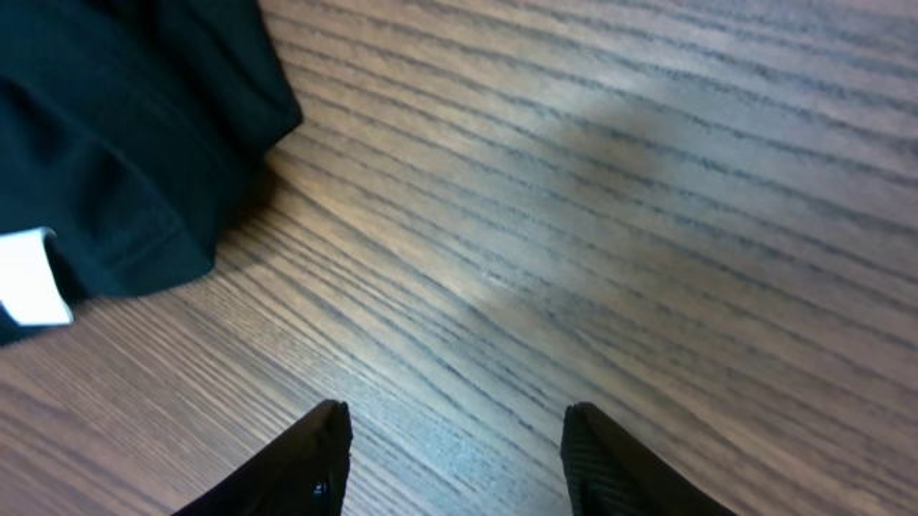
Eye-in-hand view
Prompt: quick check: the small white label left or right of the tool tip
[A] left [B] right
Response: A

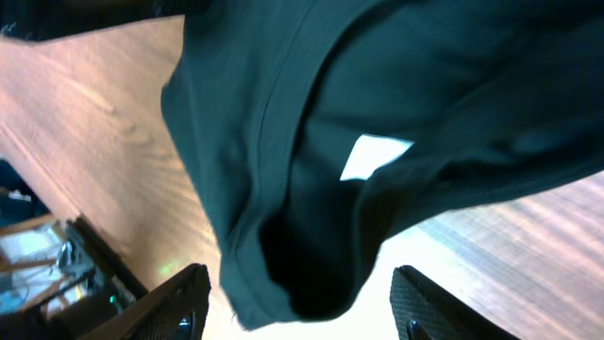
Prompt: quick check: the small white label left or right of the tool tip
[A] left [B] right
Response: B

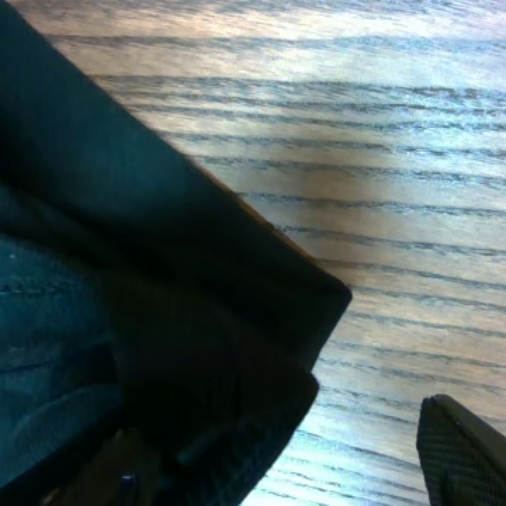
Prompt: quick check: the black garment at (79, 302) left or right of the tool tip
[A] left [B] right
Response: A

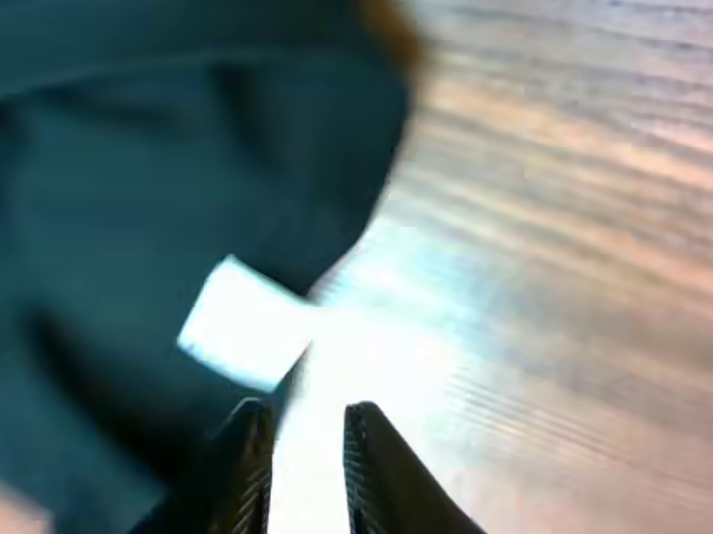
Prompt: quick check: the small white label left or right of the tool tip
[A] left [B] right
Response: A

